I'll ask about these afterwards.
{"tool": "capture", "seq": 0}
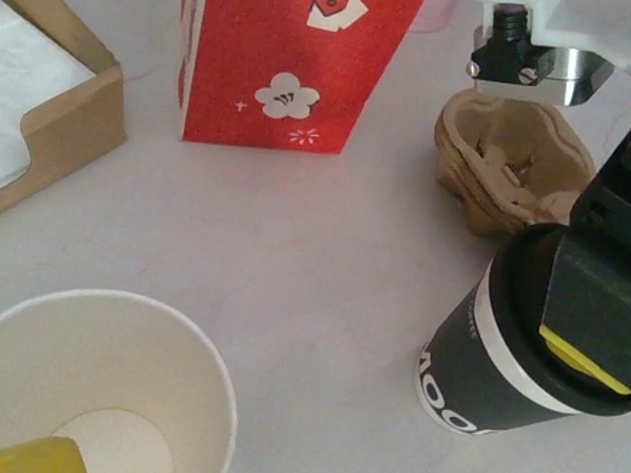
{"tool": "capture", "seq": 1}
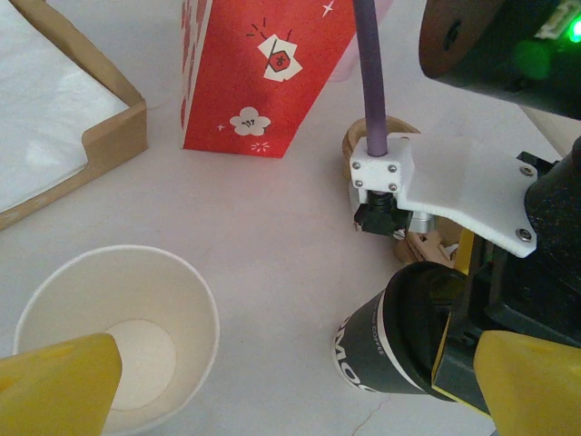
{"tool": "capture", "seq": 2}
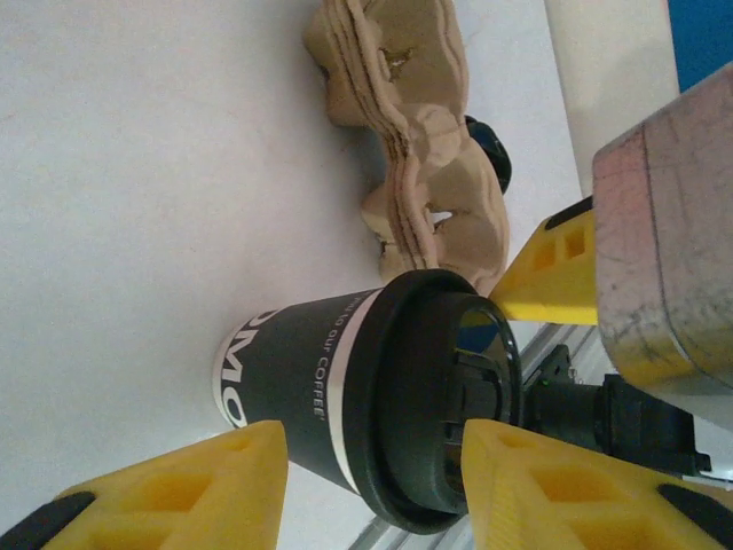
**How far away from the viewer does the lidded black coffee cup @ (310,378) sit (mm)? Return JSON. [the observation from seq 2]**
{"value_mm": 150}

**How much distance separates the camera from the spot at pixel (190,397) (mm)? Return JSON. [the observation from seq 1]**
{"value_mm": 160}

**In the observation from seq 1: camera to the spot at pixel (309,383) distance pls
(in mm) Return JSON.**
{"value_mm": 289}

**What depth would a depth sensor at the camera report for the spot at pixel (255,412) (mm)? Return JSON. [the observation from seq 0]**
{"value_mm": 291}

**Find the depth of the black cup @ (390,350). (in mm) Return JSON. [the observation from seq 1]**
{"value_mm": 213}

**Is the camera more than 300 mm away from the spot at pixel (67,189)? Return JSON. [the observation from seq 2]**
{"value": false}

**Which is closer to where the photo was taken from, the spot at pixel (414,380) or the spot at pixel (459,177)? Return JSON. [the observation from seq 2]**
{"value": "spot at pixel (414,380)"}

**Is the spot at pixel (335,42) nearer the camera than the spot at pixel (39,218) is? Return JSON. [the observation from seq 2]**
{"value": false}

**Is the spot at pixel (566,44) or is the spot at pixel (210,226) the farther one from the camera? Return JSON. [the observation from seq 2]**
{"value": "spot at pixel (566,44)"}

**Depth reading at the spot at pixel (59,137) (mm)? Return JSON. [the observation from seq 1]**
{"value_mm": 296}

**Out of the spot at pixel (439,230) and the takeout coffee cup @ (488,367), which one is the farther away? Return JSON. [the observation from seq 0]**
{"value": "spot at pixel (439,230)"}

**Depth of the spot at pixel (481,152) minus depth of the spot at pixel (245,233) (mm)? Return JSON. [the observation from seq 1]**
{"value_mm": -173}

